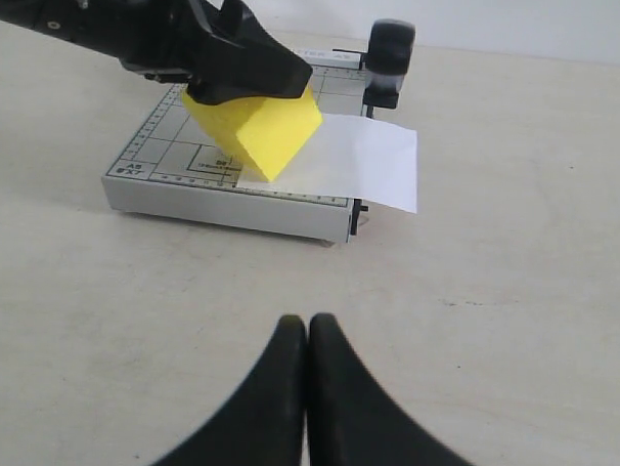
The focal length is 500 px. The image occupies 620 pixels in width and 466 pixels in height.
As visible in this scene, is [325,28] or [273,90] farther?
[325,28]

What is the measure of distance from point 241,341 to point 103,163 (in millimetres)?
217

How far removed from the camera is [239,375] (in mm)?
294

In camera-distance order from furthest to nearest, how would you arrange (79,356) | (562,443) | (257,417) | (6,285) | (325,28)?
(325,28) > (6,285) > (79,356) > (562,443) > (257,417)

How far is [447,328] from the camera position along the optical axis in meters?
0.321

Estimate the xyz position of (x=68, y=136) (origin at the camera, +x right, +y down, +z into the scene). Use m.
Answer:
(-0.217, -0.086, 0.452)

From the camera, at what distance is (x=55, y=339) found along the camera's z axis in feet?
1.006

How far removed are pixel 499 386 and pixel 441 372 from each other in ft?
0.107

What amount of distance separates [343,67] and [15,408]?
0.377 m

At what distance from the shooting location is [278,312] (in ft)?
1.063

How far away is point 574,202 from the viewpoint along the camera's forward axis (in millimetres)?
411

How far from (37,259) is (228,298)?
13.7 centimetres

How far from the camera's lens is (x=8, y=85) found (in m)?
0.512

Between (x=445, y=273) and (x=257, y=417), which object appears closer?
(x=257, y=417)

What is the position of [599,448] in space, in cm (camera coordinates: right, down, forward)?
(15.0, 11.1, 27.2)

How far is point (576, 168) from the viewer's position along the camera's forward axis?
0.442 m

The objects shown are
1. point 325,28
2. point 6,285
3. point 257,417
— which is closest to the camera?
point 257,417

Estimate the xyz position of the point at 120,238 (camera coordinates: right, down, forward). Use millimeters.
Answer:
(-137, 4, 366)

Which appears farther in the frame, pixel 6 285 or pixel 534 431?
pixel 6 285

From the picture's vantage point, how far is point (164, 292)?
0.333 metres

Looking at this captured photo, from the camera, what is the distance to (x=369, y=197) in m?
0.351

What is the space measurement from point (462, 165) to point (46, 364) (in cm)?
34.6

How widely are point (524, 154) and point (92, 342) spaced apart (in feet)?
1.246
